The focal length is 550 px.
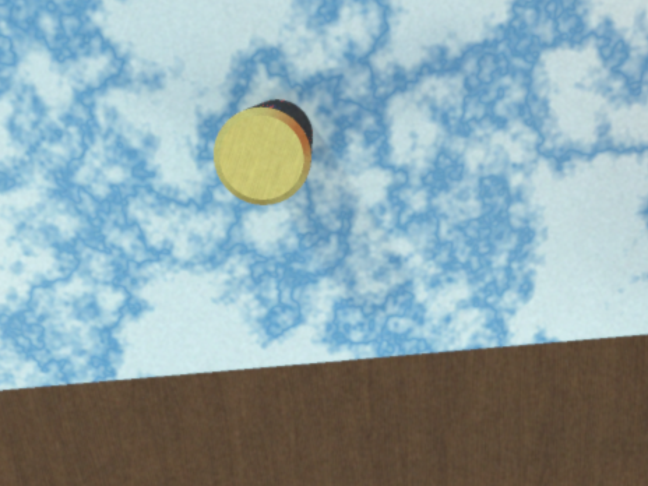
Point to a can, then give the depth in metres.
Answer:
(264,152), 0.294 metres

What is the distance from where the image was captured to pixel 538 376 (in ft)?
3.968

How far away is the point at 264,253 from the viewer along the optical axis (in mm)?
451

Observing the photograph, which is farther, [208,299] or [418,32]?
[208,299]

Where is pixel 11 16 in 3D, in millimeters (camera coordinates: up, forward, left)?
(163, 398, 225)

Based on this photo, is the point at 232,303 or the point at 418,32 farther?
the point at 232,303

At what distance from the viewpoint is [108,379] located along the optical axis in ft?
1.578

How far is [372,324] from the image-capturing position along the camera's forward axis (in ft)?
1.541

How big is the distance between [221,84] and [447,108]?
17.2 centimetres

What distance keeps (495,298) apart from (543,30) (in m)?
0.213

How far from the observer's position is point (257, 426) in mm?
1236

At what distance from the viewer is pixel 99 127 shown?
1.380ft

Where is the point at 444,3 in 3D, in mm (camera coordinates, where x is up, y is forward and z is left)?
(174, 399, -88)

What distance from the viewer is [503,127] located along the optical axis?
1.392 feet

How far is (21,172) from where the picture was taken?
0.429m

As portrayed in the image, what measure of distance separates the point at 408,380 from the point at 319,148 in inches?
34.90

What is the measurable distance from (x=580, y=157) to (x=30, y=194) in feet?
1.421
